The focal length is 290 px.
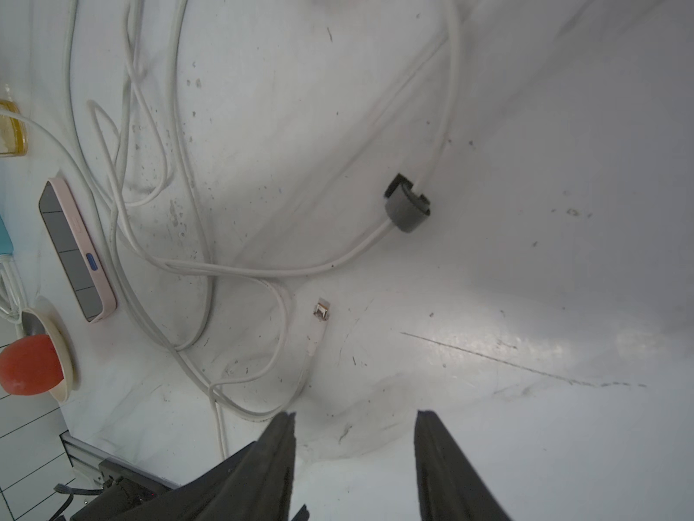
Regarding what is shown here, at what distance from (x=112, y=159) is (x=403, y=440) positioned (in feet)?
1.07

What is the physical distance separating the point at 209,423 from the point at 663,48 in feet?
1.22

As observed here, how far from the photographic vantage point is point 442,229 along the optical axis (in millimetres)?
135

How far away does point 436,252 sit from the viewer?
0.14 meters

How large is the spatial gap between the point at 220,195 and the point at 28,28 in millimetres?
302

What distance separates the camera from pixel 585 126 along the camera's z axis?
102mm

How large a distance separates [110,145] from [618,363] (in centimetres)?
38.2

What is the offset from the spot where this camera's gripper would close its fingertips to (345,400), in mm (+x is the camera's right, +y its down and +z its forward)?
(-4, 34, 95)

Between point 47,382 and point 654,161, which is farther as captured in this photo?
point 47,382

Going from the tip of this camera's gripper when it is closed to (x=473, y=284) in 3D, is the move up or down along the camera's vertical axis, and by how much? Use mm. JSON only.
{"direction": "up", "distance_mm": 40}

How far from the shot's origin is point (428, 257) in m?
0.14

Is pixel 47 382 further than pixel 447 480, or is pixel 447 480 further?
pixel 47 382

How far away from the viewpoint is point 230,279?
0.733 feet

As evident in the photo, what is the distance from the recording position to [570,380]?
0.12m

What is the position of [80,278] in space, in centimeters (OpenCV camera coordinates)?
(-30.9, 2.0, 34.7)

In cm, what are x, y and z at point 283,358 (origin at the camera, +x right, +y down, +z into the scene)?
(-4.6, 6.6, 21.2)

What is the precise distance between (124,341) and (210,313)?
0.18m

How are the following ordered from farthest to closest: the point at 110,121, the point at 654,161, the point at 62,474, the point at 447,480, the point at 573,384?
the point at 62,474 > the point at 110,121 > the point at 573,384 > the point at 654,161 > the point at 447,480

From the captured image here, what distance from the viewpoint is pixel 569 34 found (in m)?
0.10

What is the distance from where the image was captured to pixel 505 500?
0.15 m

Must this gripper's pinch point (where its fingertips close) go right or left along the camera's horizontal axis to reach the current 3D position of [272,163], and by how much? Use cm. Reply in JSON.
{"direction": "left", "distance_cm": 4.8}

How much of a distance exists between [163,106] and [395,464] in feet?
0.92

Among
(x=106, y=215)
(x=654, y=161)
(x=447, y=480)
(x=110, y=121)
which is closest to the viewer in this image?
(x=447, y=480)

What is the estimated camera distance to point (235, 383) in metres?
0.24

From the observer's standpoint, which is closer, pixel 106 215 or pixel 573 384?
pixel 573 384

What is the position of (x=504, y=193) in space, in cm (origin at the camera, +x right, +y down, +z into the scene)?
(6.6, -2.6, 11.9)

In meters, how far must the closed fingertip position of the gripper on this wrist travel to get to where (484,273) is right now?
0.08
